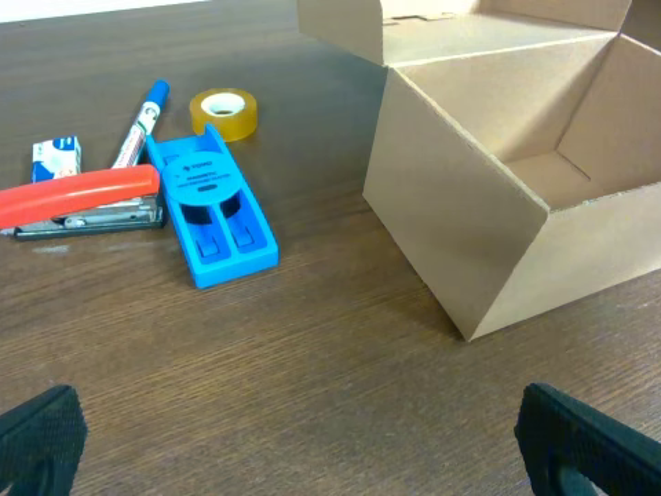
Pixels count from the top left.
Does the stapler near [72, 200] lie left or right of the jaws?
Left
how far till the fingertips are even with the blue case near [215, 214]
Report lengths in inches. A rough figure will do.
About 8 in
What forward distance along the gripper's axis separates the fingertips from the stapler near [72, 200] in inches? A rough figure will do.
About 7 in
Should the end effector go left or right so it's aligned with the blue case near [215, 214]?
Left
